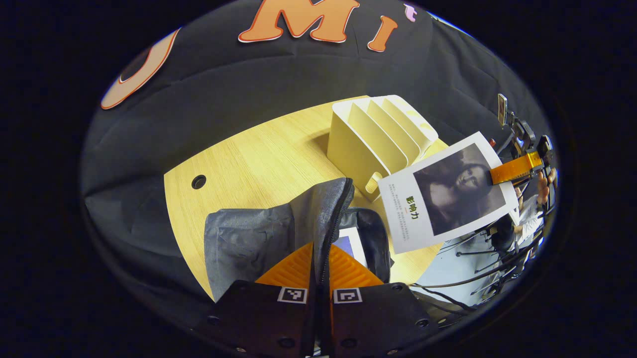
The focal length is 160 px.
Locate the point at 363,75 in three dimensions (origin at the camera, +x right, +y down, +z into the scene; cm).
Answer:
(21.8, -58.8, 58.4)

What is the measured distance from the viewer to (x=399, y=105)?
0.437 metres

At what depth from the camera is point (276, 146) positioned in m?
0.492

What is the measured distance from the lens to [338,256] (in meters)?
0.112

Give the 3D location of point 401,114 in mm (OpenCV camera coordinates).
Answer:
(274, -255, 424)

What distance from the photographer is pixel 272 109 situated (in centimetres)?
51.6

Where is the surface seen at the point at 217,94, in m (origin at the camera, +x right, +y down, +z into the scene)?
(-0.279, -0.279, 0.310)

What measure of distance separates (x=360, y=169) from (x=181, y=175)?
0.561 meters

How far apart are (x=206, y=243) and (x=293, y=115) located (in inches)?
23.23

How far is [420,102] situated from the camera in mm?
745

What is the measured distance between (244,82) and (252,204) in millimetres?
393

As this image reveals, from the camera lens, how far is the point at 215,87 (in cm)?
28.6

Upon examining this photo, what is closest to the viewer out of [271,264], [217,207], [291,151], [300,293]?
[300,293]

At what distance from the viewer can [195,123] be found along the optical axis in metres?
0.340

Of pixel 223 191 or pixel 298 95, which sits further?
pixel 298 95

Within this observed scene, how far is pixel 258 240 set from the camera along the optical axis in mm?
300

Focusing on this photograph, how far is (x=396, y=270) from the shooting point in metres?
0.308

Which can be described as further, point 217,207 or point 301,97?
point 301,97

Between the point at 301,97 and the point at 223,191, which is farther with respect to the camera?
the point at 301,97

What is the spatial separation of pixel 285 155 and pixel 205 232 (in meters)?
0.336

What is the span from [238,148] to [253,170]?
0.127 meters

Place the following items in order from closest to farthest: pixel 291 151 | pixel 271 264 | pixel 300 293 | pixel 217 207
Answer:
pixel 300 293 → pixel 271 264 → pixel 217 207 → pixel 291 151

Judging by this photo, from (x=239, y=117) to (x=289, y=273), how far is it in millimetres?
537
